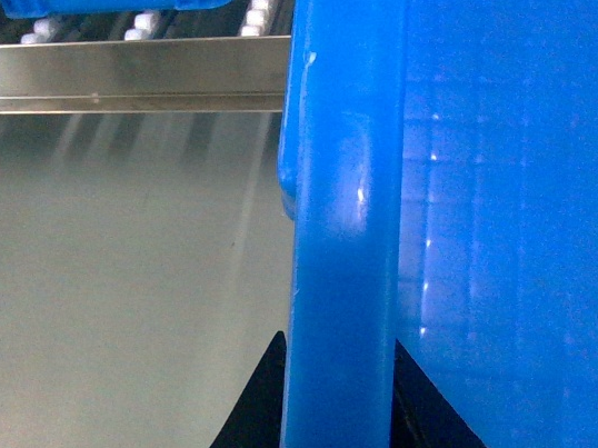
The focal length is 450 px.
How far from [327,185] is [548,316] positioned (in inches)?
7.37

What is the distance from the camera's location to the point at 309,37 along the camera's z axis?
75 mm

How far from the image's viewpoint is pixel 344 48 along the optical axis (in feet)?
0.245

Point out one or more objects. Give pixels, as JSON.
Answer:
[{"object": "steel shelf rail", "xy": [106, 72]}]

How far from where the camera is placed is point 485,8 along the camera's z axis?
242mm

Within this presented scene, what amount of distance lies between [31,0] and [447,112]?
22.62 inches

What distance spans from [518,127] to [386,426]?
209 millimetres

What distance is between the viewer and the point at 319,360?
6.6 centimetres

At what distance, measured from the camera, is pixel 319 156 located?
0.072 metres

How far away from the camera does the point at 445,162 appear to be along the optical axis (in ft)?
0.741

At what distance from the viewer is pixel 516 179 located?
22.9 centimetres

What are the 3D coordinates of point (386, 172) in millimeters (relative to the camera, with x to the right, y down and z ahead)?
(14, -8, 71)

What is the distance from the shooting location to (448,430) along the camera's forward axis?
0.067 m

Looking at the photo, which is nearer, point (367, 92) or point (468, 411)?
point (367, 92)

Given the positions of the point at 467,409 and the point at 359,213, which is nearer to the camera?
the point at 359,213

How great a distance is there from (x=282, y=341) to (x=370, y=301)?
29 millimetres

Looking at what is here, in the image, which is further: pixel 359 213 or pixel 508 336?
pixel 508 336

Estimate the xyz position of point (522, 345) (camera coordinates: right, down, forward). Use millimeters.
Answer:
(105, 57, 209)
